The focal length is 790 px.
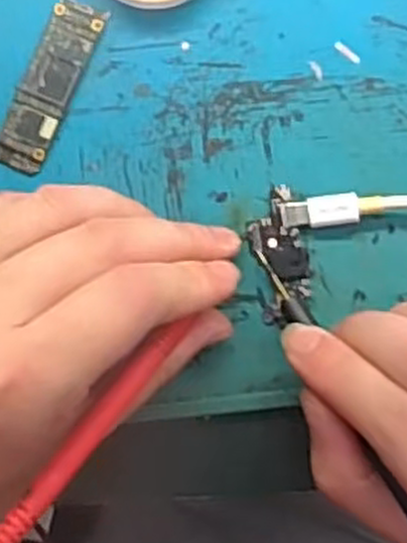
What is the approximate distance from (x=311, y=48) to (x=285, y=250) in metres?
0.072

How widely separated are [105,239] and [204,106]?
0.074 meters

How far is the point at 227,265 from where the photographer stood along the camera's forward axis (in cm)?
26.0

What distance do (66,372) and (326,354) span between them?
8.2 centimetres

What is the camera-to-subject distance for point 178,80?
27.9 cm

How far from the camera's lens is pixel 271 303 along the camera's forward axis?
278 millimetres

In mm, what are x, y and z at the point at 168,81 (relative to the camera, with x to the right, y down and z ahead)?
(-13, -69, 279)

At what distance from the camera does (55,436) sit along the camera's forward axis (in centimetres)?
23.1

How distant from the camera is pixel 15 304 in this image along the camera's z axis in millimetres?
217

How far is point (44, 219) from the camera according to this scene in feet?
0.758

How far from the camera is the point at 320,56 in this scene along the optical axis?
0.278 meters

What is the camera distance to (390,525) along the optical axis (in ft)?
0.812

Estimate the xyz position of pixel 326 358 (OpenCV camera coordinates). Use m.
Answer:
(0.037, 0.025, 0.249)

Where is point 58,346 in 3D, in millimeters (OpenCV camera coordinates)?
(-39, 19, 212)

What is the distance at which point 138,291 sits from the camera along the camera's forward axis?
0.222m
